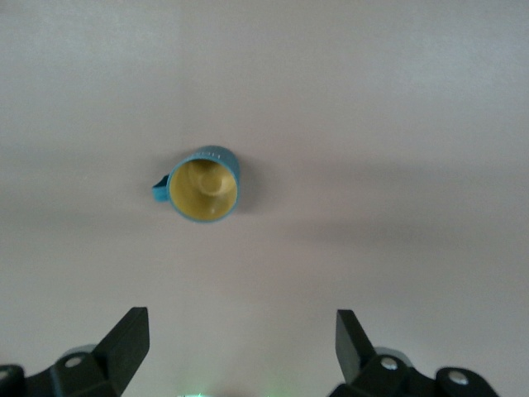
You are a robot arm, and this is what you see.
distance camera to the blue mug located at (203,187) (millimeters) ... 466
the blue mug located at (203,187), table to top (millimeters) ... 93
